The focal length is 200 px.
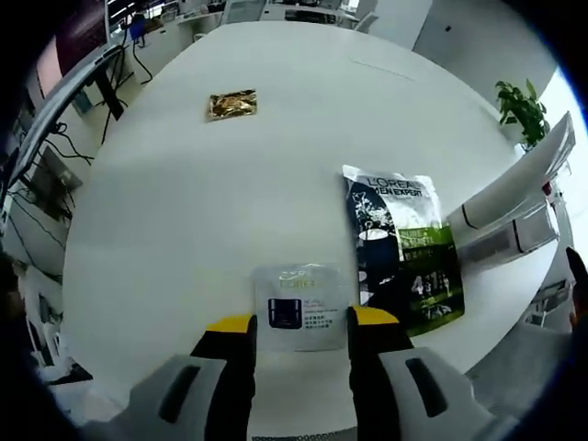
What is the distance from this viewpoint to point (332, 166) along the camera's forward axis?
0.590 feet

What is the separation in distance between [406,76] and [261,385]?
62.8cm

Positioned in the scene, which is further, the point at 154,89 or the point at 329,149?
the point at 154,89

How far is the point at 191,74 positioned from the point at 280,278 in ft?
1.264

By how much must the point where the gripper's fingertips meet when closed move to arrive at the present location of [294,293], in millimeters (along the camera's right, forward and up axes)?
(0, 9, -2)

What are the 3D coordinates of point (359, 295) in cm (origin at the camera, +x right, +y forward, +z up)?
(4.7, 13.5, -5.7)

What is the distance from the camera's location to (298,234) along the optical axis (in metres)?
0.150

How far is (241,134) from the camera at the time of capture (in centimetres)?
18.7

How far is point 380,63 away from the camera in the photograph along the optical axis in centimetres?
34.7

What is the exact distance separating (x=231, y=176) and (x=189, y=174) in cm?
4.4

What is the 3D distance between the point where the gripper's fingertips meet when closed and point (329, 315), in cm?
3.2

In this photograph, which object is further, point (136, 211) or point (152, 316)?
point (136, 211)

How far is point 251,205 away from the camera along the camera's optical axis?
0.513 feet

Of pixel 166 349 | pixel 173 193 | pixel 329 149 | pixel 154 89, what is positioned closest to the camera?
pixel 166 349

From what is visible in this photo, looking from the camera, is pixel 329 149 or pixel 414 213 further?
pixel 329 149

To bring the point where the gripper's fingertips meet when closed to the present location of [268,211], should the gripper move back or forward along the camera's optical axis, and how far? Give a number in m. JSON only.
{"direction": "forward", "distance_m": 0.031}

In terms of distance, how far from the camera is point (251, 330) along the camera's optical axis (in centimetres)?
8.3

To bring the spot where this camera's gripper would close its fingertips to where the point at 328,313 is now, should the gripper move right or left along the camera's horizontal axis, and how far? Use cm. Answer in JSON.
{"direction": "right", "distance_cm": 2.5}

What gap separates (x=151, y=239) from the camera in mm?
135

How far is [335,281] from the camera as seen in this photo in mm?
139

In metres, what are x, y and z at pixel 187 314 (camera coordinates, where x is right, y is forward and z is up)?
(-0.083, 0.117, -0.071)

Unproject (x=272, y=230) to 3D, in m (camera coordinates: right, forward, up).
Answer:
(-0.020, 0.150, -0.008)

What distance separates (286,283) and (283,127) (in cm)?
16.0

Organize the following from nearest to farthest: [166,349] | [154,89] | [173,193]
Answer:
1. [166,349]
2. [173,193]
3. [154,89]

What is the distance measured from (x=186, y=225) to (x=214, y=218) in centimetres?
2.7

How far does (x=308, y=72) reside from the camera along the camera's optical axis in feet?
0.863

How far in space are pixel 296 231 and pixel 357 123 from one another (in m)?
0.161
